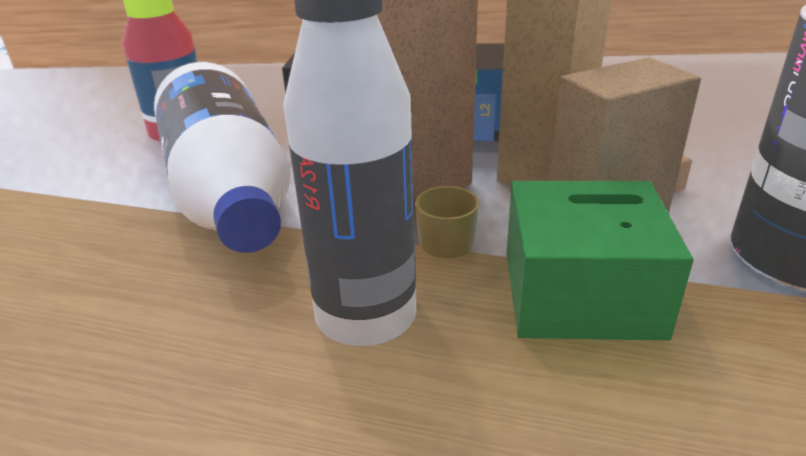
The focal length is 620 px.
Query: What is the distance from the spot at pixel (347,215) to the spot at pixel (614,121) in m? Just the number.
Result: 0.14
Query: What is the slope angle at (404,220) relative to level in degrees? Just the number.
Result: 90
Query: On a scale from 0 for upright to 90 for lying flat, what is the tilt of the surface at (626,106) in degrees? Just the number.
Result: 0
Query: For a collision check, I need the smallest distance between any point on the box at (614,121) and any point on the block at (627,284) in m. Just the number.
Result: 0.01
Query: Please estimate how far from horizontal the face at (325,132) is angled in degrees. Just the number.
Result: 90
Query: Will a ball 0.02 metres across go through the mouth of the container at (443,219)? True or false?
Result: True
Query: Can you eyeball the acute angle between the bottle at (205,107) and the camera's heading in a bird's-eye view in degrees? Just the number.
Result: 21
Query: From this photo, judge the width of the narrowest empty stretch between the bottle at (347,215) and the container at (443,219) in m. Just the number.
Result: 0.03
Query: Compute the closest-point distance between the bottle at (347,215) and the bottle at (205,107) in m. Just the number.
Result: 0.03
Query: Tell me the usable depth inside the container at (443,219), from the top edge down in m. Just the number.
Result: 0.02
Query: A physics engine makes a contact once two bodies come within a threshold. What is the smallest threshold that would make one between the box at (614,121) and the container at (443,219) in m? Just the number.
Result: 0.05
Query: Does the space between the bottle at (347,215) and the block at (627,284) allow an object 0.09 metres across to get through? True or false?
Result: False
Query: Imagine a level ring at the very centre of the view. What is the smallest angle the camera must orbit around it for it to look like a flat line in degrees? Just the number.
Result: 34
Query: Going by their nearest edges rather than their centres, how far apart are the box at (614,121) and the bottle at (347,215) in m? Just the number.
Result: 0.10
